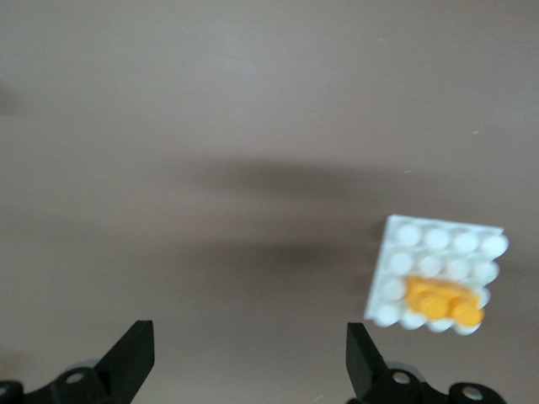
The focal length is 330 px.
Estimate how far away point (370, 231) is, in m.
0.360
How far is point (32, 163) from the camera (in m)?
0.334
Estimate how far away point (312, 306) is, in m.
0.385
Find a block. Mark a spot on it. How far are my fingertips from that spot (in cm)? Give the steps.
Where the fingertips would meet: at (251, 329), depth ≈ 16.4 cm
Block: at (436, 267), depth ≈ 34.7 cm
Ahead = object depth - fingertip depth = 34.7 - 16.4 = 18.3 cm
Right of the fingertips ≈ 18.6 cm
Down from the fingertips ≈ 0.4 cm
Straight-line distance = √(ahead² + right² + down²) = √(18.3² + 18.6² + 0.4²) = 26.1 cm
